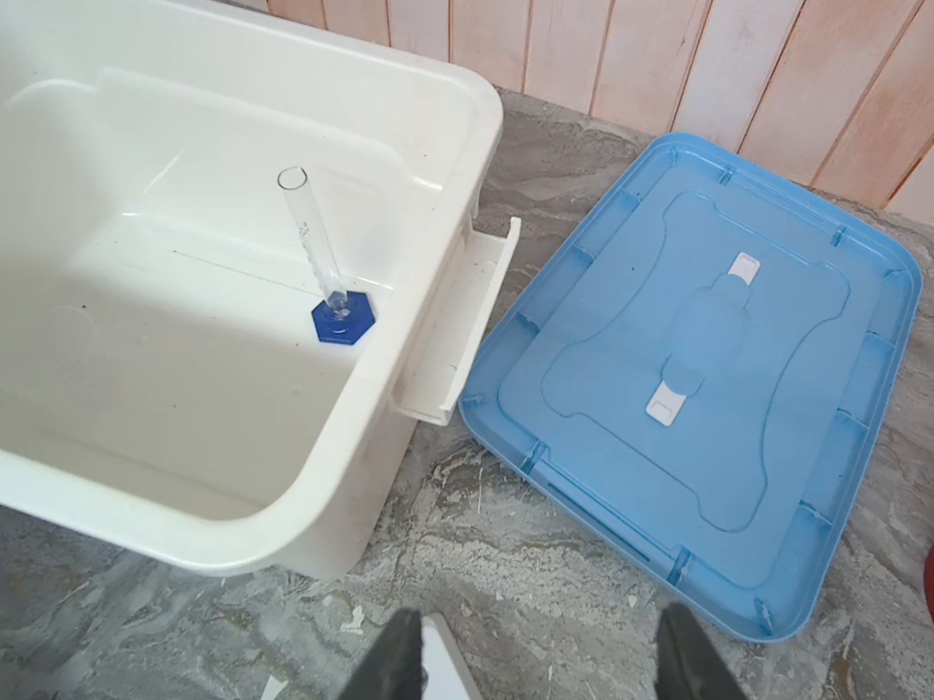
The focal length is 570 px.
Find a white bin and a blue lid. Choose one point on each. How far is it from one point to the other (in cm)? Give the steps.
White bin: pixel (38, 295), depth: about 39.4 cm
Blue lid: pixel (678, 385), depth: about 39.8 cm
Gap across the image: about 44.3 cm
Depth gap = 39.8 - 39.4 = 0.4 cm
Distance = sqrt(gap across the image^2 + depth gap^2) = sqrt(44.3^2 + 0.4^2) = 44.3 cm
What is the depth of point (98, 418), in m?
0.359
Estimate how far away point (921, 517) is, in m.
0.370
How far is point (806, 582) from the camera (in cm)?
33.5
